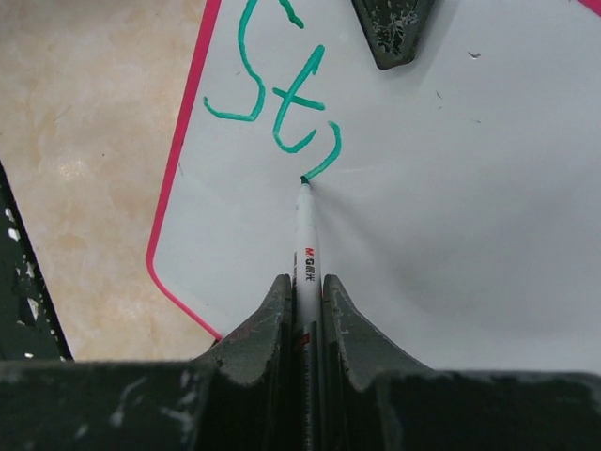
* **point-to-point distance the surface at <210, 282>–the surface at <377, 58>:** 7.2 in
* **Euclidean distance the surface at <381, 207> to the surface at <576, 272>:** 3.0 in
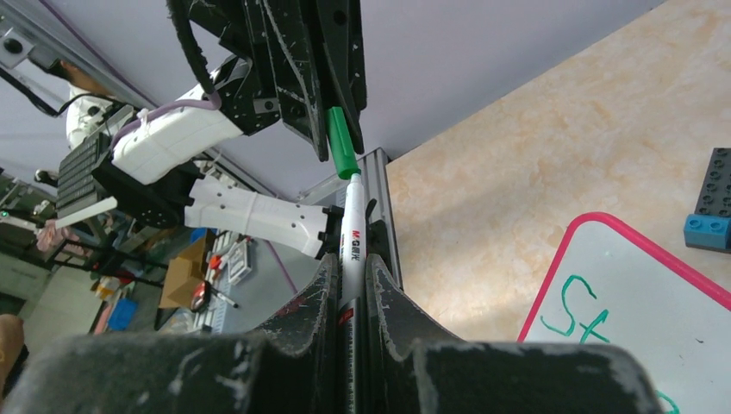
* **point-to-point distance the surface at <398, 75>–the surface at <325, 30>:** 21.6 in
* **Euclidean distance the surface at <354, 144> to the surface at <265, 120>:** 7.9 in
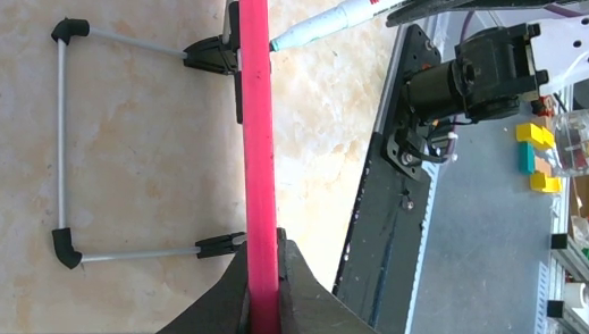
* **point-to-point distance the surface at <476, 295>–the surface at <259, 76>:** 25.0 in
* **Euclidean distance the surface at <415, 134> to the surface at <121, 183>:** 14.6 in
